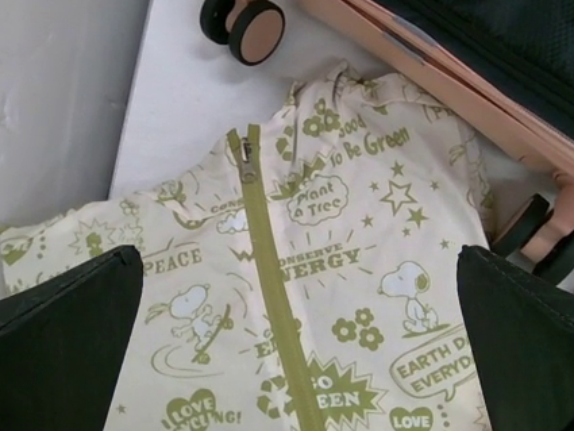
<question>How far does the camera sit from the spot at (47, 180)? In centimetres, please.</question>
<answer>47.2 centimetres</answer>
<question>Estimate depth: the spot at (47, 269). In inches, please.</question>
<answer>16.1 inches</answer>
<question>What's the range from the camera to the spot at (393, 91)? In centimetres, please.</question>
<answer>39.1 centimetres</answer>
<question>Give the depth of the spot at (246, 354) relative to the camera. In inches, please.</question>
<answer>15.4 inches</answer>
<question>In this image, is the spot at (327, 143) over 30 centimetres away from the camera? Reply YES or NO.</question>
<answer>YES</answer>
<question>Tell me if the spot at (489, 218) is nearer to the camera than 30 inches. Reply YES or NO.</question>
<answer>YES</answer>
